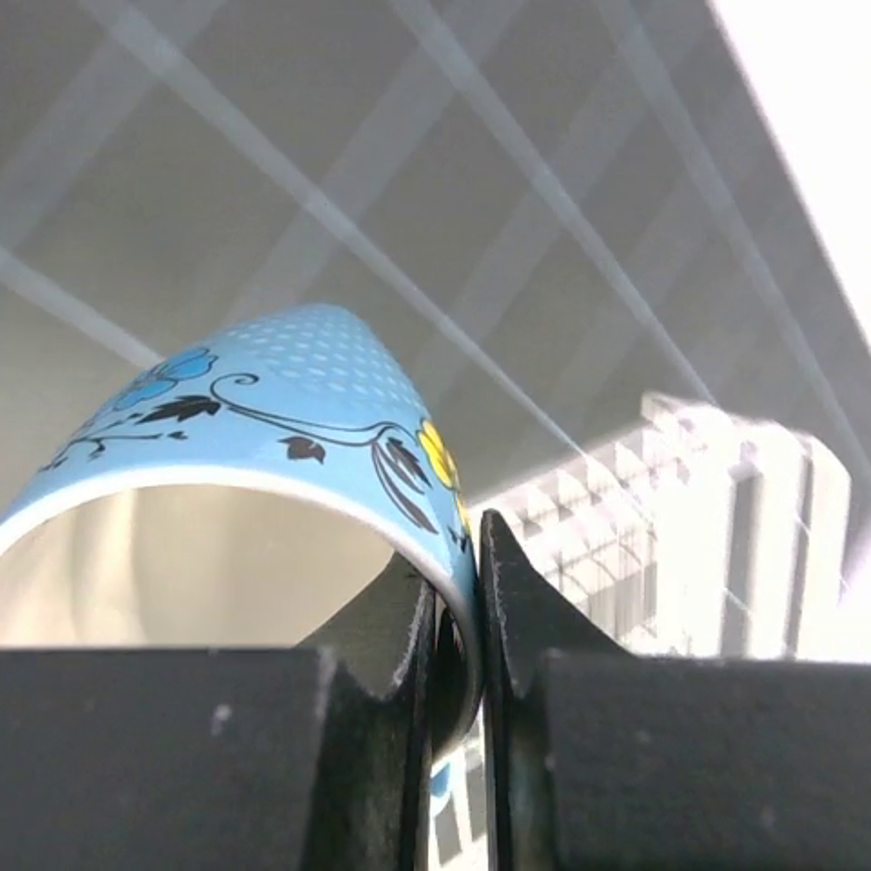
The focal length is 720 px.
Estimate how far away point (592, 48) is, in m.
0.432
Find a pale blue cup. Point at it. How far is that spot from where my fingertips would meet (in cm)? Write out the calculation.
Where the fingertips would meet: at (457, 526), depth ~ 14.9 cm
Pale blue cup: at (127, 536), depth ~ 14.9 cm
Forward = object depth - fingertip depth = 14.9 - 14.9 = 0.0 cm
Right of the fingertips ~ -6.9 cm
Down from the fingertips ~ 0.2 cm
Total distance = sqrt(forward**2 + right**2 + down**2) = sqrt(0.0**2 + (-6.9)**2 + 0.2**2) = 6.9 cm
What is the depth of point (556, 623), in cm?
8.8
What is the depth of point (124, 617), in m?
0.148
